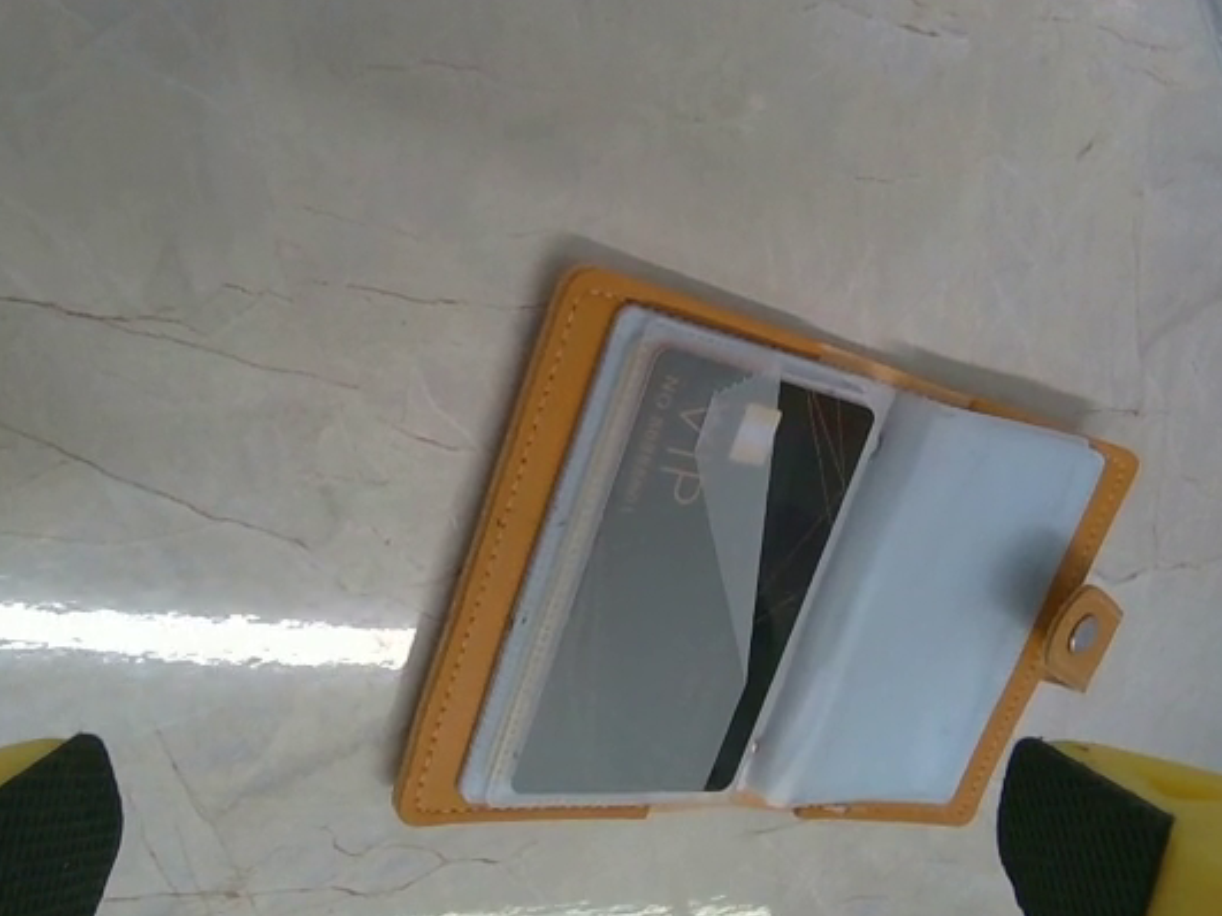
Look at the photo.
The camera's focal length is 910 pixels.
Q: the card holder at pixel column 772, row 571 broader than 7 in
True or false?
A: false
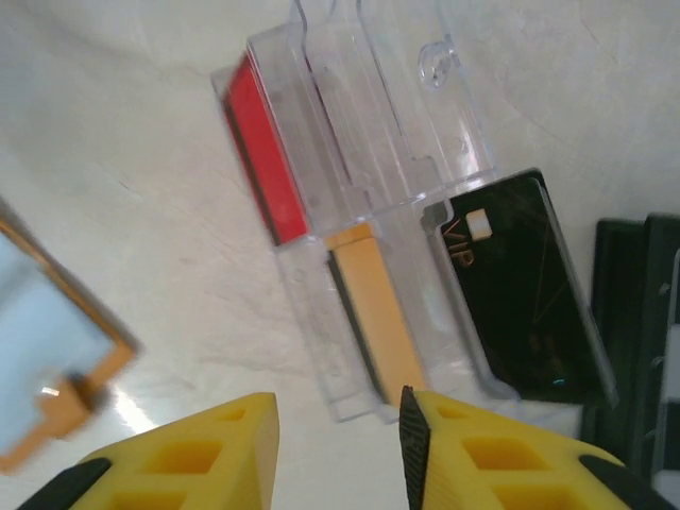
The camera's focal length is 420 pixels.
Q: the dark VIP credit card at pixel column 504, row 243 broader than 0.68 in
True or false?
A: true
